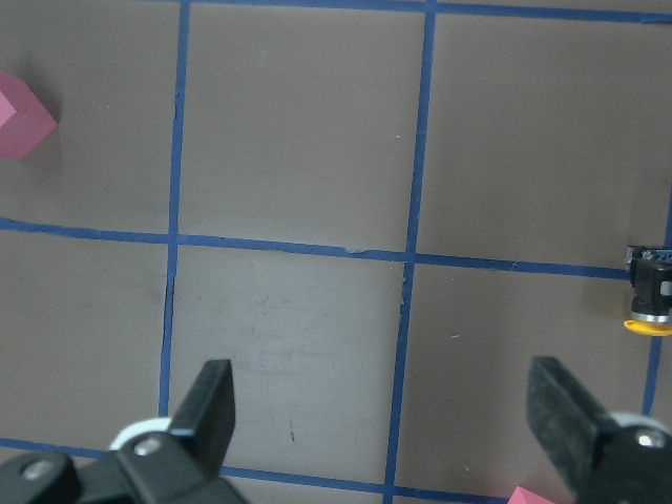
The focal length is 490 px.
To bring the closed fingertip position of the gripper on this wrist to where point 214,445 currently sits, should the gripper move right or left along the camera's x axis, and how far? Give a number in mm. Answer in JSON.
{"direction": "left", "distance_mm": 44}

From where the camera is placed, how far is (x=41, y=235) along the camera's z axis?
500mm

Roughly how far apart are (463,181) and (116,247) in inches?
13.77

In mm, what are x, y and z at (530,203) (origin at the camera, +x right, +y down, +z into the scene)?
(175, -44, 461)

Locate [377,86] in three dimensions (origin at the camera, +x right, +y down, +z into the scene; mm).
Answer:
(31, -155, 464)

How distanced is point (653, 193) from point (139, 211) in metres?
0.49

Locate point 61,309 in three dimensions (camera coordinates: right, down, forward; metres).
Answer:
(-0.291, 0.061, 0.504)

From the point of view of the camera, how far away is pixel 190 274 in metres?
0.49

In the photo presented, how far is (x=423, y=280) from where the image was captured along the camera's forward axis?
0.47 m

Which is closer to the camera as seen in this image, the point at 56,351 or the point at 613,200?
the point at 613,200

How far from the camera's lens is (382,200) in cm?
47.1

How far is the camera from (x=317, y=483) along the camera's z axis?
49.8 centimetres

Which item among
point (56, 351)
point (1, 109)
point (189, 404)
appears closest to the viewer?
point (189, 404)

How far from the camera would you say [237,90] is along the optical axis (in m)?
0.47

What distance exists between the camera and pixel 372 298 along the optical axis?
1.572ft

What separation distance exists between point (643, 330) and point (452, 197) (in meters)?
0.20

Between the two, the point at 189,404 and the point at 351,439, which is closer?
the point at 189,404

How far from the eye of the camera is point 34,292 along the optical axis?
50.5 centimetres

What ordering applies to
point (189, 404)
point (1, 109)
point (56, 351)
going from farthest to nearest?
point (56, 351) → point (1, 109) → point (189, 404)

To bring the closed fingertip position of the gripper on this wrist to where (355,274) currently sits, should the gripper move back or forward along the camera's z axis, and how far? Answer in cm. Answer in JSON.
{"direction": "forward", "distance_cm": 31.9}

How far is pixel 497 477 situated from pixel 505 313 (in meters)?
0.16

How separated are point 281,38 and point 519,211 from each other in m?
0.28

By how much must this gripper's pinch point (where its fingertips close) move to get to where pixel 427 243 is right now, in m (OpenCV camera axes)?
(0.069, -0.046, 0.312)

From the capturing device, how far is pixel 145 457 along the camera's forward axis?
0.311 feet

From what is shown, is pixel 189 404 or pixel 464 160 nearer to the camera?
pixel 189 404

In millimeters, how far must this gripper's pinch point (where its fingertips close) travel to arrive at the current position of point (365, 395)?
345

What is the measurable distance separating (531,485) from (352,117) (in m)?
0.40
